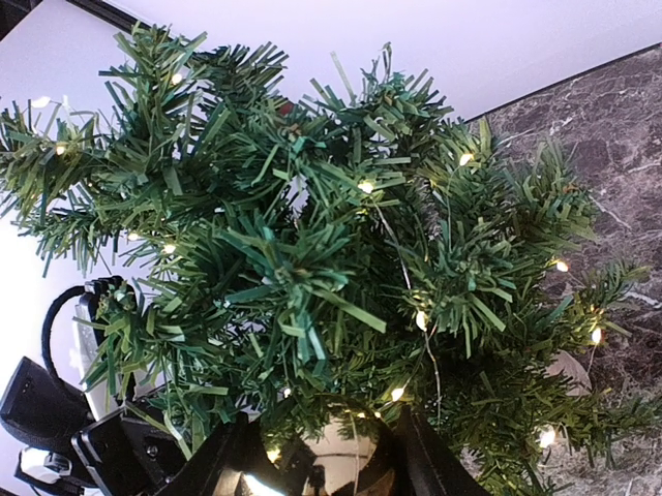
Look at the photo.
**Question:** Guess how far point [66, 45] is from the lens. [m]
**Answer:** 0.546

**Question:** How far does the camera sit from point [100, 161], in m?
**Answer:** 0.092

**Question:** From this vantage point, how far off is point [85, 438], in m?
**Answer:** 0.149

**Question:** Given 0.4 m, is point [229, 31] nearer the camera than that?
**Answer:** no

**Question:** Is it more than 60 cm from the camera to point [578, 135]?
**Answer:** no

